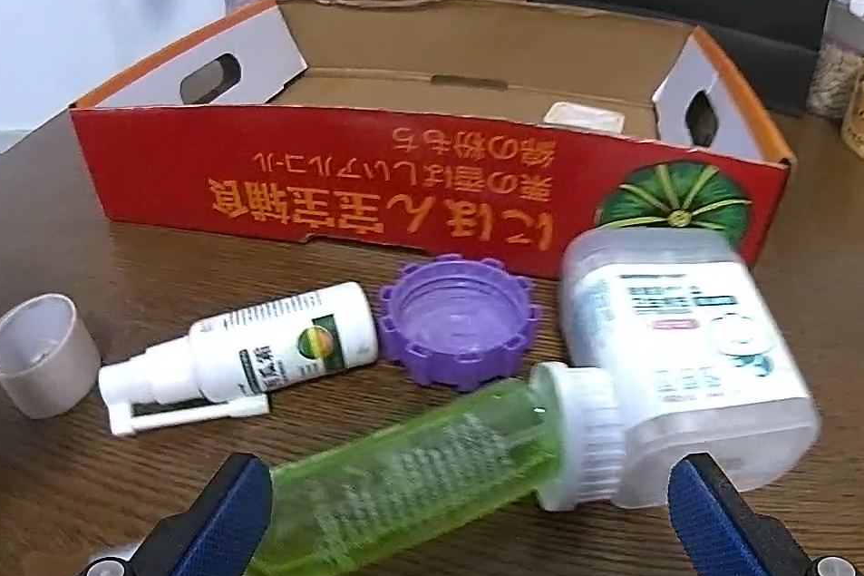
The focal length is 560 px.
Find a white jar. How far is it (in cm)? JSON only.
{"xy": [658, 306], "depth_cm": 15.6}
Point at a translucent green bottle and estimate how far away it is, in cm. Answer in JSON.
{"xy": [412, 482], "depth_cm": 12.7}
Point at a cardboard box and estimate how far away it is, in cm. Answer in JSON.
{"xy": [477, 130], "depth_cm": 18.7}
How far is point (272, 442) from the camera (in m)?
0.167
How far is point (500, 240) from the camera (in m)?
0.220
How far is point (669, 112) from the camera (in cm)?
33.3
